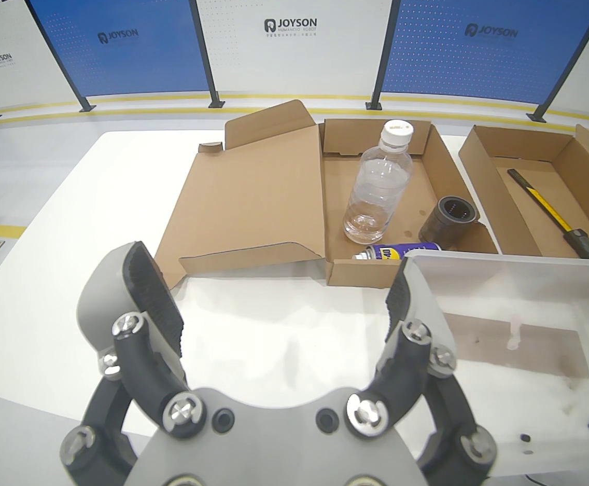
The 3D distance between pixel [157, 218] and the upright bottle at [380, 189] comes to 37.8 cm.
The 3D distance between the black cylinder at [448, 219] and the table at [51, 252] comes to 64.5 cm.
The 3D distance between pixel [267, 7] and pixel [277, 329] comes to 235.1 cm.
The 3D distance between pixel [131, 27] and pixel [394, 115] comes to 233.3 cm.
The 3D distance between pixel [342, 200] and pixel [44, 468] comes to 134.3 cm.
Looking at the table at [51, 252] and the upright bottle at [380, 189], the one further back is the table.
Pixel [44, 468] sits 70.6 cm from the camera.
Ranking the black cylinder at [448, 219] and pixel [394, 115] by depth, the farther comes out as pixel [394, 115].
